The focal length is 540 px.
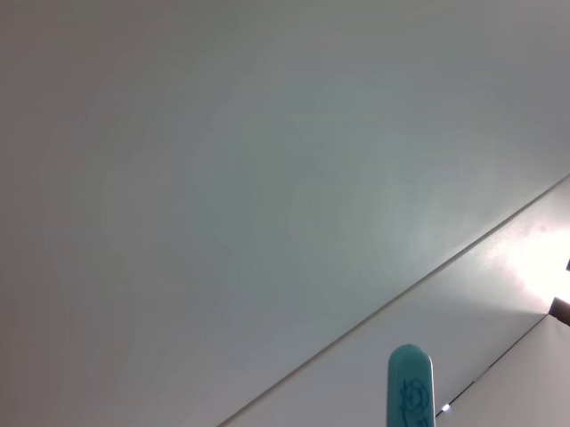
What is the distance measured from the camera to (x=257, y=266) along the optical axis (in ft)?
1.415

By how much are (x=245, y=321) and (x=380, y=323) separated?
21.4cm

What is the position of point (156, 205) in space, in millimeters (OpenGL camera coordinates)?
(-81, 7, -358)

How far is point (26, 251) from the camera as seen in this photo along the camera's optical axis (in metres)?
0.320

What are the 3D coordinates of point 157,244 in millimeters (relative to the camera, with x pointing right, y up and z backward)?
(-83, -19, -370)

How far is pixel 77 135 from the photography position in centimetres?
31.2

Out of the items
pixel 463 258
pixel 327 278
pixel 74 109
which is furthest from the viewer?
pixel 463 258

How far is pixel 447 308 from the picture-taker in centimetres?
72.4

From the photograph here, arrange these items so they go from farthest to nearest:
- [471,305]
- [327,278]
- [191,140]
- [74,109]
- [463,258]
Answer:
[471,305], [463,258], [327,278], [191,140], [74,109]

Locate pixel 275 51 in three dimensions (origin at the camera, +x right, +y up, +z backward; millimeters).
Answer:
(-2, 108, -354)

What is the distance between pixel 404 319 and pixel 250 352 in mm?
247

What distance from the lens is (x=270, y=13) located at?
1.122ft

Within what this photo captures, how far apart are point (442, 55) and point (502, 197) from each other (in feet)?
0.910

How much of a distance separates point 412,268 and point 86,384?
0.359 meters

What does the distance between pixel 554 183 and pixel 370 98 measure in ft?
1.528

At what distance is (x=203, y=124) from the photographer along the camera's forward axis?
354 millimetres

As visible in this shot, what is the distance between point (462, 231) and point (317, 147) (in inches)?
11.91

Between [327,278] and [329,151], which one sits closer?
[329,151]

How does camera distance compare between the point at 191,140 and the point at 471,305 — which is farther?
the point at 471,305

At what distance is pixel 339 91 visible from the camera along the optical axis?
0.399 m

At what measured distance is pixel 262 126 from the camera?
1.240 ft

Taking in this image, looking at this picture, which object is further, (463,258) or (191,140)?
(463,258)

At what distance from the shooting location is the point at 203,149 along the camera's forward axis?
14.22 inches
